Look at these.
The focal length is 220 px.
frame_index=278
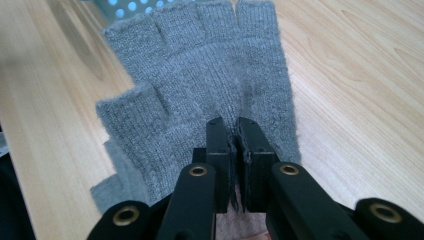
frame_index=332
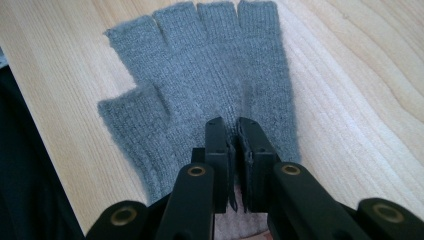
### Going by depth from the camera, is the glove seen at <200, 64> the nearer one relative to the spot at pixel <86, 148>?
yes

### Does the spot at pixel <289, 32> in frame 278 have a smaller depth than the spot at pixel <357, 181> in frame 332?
no

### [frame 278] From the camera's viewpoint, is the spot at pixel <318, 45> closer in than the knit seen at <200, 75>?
no

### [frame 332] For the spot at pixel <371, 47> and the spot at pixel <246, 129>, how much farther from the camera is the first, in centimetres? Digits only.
6.1

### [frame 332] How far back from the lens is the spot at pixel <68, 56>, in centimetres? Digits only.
16.8

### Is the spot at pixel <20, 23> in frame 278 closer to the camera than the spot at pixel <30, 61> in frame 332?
no

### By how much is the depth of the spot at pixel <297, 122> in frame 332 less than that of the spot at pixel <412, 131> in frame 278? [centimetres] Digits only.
6.3

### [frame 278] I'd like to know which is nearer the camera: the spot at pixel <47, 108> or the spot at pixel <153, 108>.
spot at pixel <153, 108>

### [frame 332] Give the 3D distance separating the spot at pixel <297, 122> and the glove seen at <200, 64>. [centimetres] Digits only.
8.2

